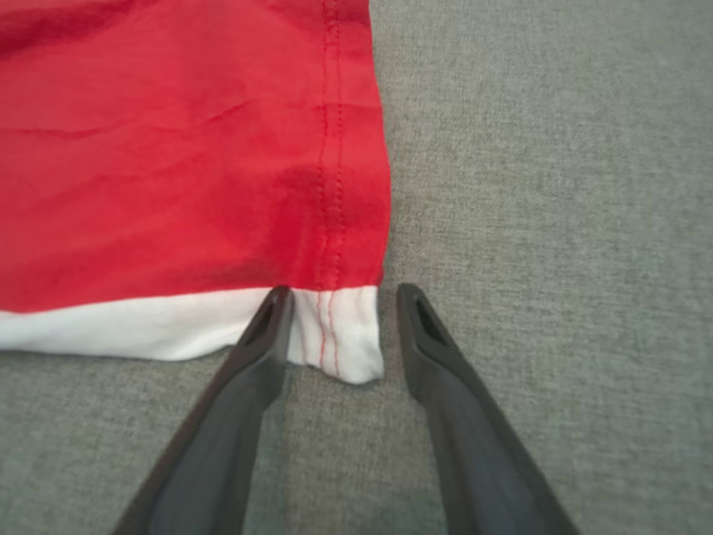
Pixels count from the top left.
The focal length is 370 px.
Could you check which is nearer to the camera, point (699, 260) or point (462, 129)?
point (699, 260)
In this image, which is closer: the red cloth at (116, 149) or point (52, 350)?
point (52, 350)
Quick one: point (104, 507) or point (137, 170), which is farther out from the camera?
point (137, 170)
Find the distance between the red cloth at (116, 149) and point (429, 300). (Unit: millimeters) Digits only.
117
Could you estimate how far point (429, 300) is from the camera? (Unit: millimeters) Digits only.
96
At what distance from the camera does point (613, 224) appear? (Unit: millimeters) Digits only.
104
